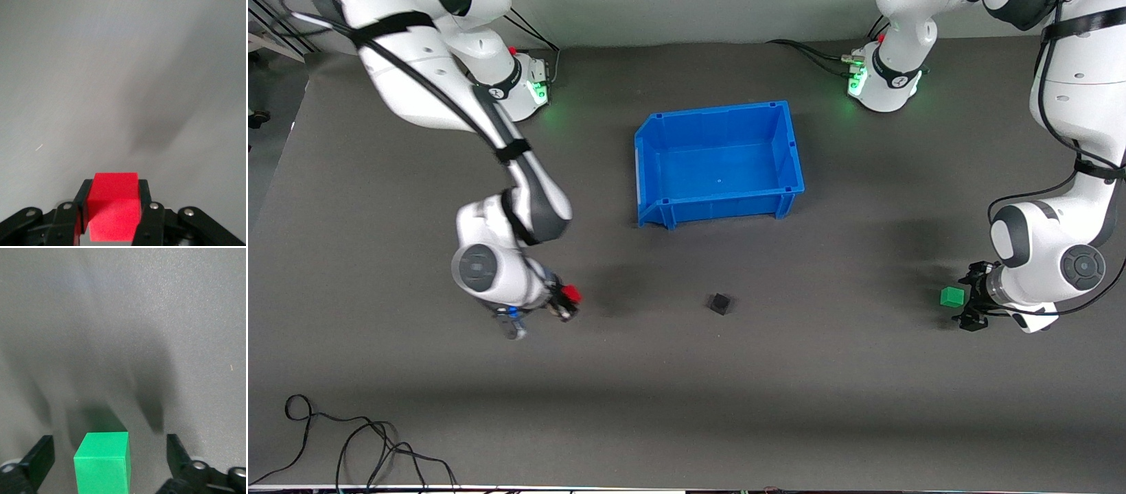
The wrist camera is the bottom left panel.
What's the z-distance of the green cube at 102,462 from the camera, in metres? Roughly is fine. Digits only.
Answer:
0.12
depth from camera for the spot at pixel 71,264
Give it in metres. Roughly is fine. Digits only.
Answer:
0.14
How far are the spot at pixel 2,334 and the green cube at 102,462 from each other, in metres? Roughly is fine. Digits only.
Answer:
0.12
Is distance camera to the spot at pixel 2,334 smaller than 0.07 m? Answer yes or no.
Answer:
no
